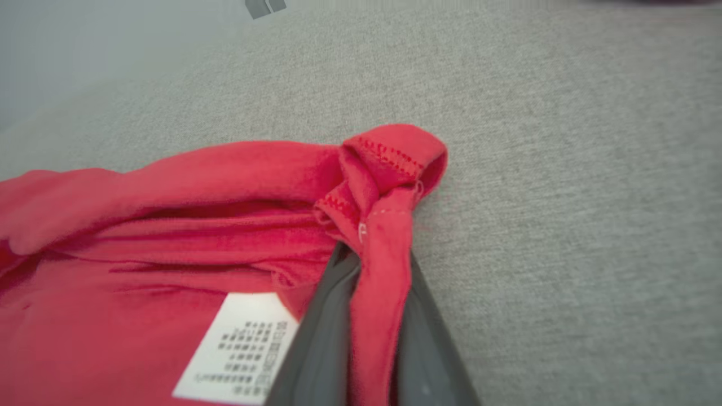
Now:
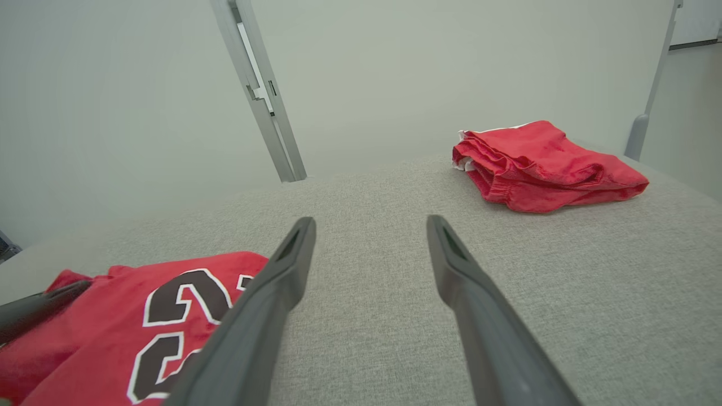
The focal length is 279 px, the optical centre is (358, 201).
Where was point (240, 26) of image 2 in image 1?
out of view
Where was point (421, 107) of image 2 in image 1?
out of view
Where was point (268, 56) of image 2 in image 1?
out of view
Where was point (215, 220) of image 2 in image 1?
[148, 75]
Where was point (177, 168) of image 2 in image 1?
[128, 29]
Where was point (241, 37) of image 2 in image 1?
out of view
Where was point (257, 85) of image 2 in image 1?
out of view
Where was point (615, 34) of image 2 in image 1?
out of view
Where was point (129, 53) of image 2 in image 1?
out of view
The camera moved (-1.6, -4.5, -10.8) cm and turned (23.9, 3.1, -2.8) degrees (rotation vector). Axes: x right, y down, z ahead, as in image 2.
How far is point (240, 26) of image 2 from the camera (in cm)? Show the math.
Same point in image 1: out of view, so can't triangulate
Depth ≈ 61.1 cm
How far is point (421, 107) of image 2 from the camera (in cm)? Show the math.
Same point in image 1: out of view, so can't triangulate
Depth ≈ 70.6 cm
